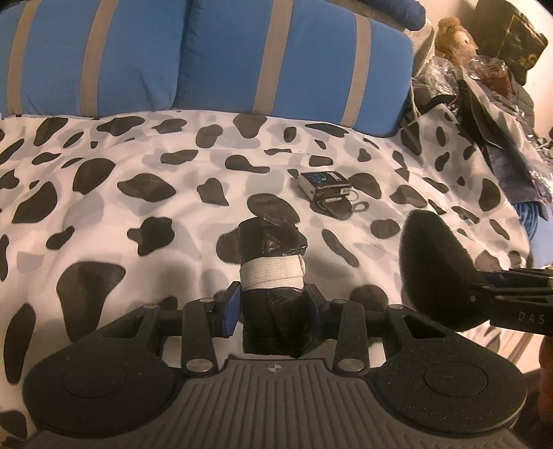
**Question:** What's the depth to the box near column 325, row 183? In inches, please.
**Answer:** It's roughly 14.8 in from the lens.

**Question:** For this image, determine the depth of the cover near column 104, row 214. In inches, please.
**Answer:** Somewhere near 10.3 in.

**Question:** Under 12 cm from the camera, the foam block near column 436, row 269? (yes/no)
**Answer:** No.

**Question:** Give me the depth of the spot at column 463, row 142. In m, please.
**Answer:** That's 0.505 m.

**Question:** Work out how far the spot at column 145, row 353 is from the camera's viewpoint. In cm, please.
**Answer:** It's 6.1 cm away.

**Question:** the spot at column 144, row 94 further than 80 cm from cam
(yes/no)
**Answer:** No.

